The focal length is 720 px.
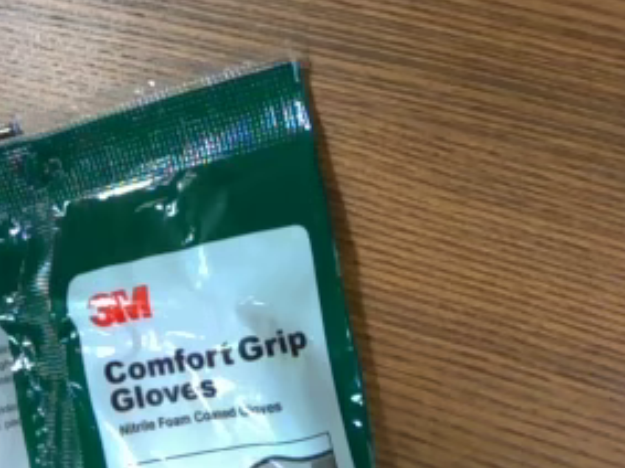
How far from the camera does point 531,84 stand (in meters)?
0.17

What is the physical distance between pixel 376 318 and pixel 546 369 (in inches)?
1.63

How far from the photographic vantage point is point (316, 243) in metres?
0.17

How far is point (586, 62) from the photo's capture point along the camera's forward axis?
0.17 m

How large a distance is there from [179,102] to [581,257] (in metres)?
0.10

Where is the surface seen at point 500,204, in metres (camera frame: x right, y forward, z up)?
(0.044, 0.170, 0.007)

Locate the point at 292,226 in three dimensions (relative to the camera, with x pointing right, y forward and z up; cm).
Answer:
(-0.5, 16.9, 0.2)

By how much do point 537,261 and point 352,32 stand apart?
2.78 inches

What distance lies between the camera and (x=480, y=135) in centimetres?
17.0

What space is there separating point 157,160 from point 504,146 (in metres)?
0.08

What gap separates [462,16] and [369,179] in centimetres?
4.5

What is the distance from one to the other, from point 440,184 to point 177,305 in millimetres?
69

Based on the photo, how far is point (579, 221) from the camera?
168 millimetres

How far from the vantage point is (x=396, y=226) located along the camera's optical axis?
17.4 cm

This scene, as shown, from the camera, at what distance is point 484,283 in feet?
0.56

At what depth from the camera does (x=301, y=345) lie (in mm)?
167

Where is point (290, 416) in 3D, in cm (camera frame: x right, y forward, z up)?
(-0.5, 16.6, -4.1)

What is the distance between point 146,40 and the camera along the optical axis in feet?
0.59
